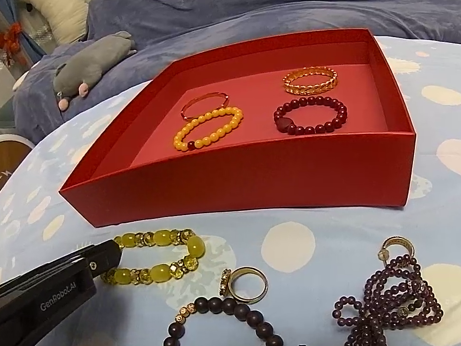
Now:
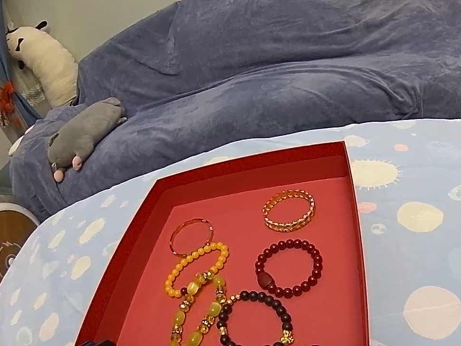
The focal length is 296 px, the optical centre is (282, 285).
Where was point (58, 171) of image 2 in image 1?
[63, 99]
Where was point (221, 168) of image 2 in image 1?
[238, 49]
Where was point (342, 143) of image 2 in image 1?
[366, 31]
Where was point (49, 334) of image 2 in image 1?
[39, 215]
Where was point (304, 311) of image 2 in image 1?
hidden
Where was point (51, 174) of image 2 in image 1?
[56, 103]
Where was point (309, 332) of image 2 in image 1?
hidden
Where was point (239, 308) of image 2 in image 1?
hidden
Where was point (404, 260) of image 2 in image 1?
[431, 119]
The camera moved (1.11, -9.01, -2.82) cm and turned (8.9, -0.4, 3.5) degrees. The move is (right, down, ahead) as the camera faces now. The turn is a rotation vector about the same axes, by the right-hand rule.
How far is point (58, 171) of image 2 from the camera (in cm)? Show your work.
Match in image 1: (63, 99)
Lens distortion: too large to triangulate
Estimated depth ~ 90.9 cm
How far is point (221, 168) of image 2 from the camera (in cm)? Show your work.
Match in image 1: (238, 49)
Lens distortion: too large to triangulate
Estimated depth ~ 32.8 cm
